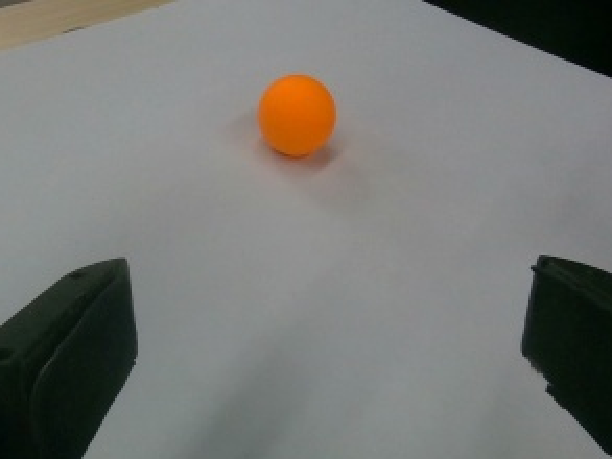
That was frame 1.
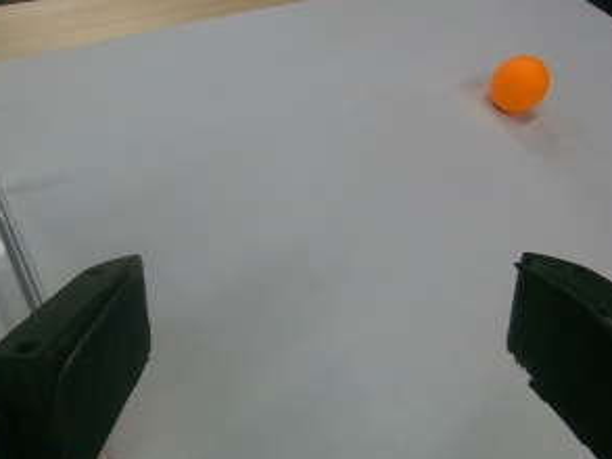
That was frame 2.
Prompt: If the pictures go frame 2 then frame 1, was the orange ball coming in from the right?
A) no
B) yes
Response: B

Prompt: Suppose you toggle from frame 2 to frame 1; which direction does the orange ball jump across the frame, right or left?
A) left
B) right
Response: A

